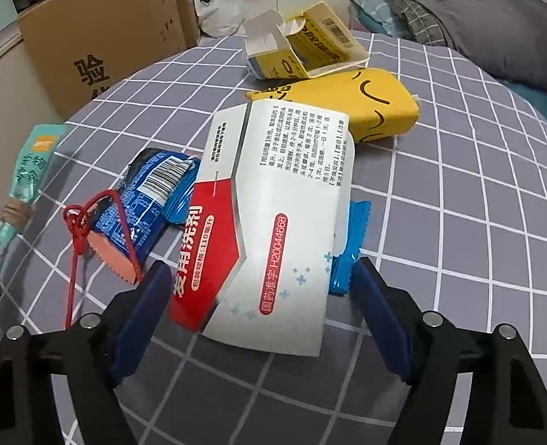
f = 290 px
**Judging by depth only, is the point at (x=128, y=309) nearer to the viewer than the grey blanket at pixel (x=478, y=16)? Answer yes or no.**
Yes.

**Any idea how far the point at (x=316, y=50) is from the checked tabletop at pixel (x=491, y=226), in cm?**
~16.5 cm.

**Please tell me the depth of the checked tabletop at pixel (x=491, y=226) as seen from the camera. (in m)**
~0.133 m.

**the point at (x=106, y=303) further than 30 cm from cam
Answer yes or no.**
No.

